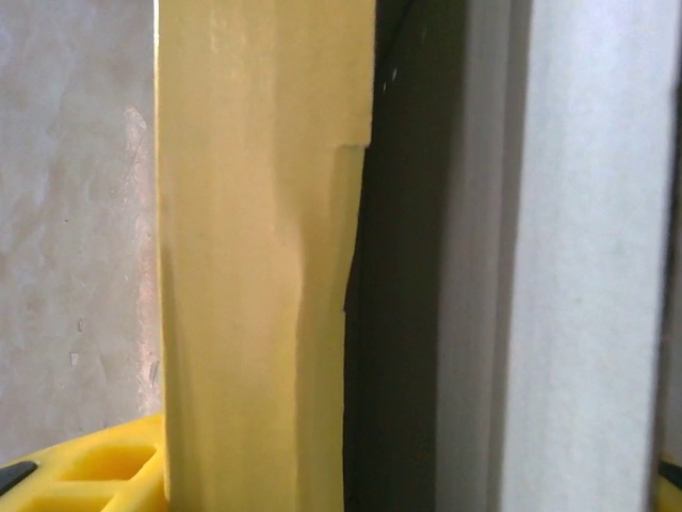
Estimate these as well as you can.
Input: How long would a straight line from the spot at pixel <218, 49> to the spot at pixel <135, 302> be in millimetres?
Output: The 3D distance between the spot at pixel <218, 49> and the spot at pixel <135, 302> comes to 176 mm.
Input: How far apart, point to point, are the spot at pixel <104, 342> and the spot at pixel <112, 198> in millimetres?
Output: The spot at pixel <104, 342> and the spot at pixel <112, 198> are 69 mm apart.
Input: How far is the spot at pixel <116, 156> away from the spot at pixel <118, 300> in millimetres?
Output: The actual distance between the spot at pixel <116, 156> and the spot at pixel <118, 300> is close to 69 mm.
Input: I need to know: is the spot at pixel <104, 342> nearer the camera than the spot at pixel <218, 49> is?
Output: nope
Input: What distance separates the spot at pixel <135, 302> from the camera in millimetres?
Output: The spot at pixel <135, 302> has a depth from the camera of 199 mm.
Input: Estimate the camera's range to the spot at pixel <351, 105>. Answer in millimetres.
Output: The spot at pixel <351, 105> is at a depth of 51 mm.
